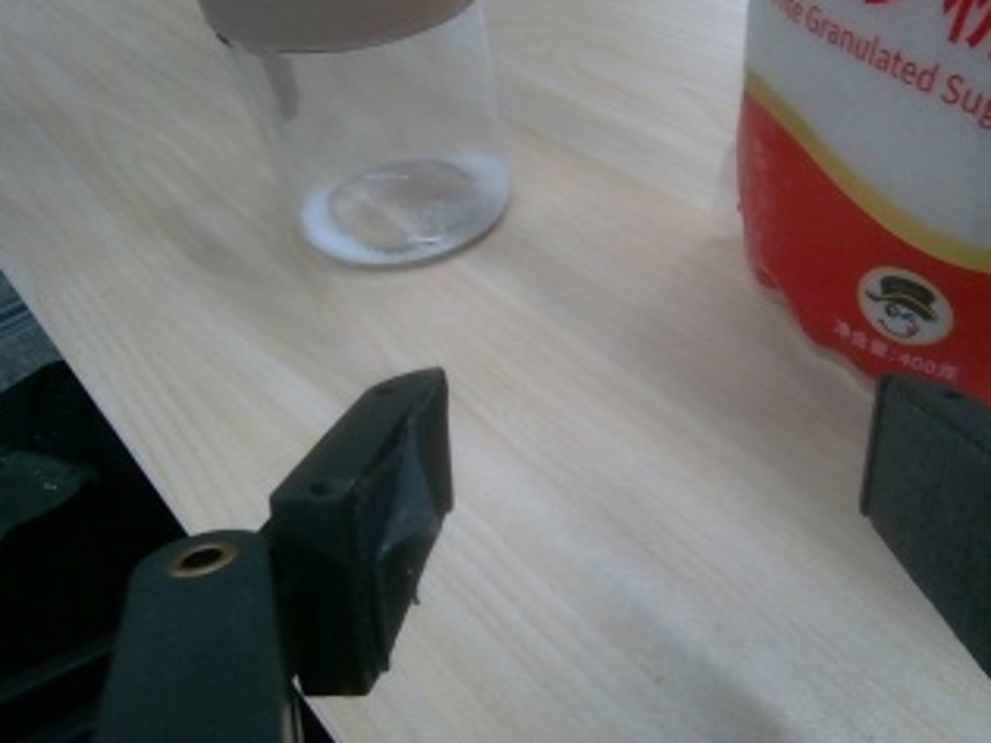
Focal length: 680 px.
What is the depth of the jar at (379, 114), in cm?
21.1
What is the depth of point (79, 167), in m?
0.295
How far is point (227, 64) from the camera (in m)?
0.356
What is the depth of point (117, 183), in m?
0.285
